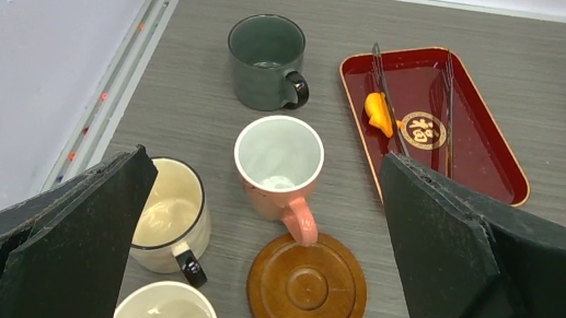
(1) Assuming the lens faces south, is the pink mug @ 278,150 west or east of the black handle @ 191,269?
Solution: west
(2) Flicking between left and right images of a stereo camera here, which would appear to jump less: the dark green mug @ 266,43 or the black handle?
Solution: the dark green mug
(3) Between the black handle and the image centre, which has the smaller pixel x-coordinate, the object or the centre?
Solution: the object
(4) To touch the black handle, would the camera have to travel farther than the dark green mug @ 266,43 is from it?
Solution: no
(5) From the viewpoint of someone looking out from the camera, is the dark red tray @ 485,165 on their left or right?
Solution: right
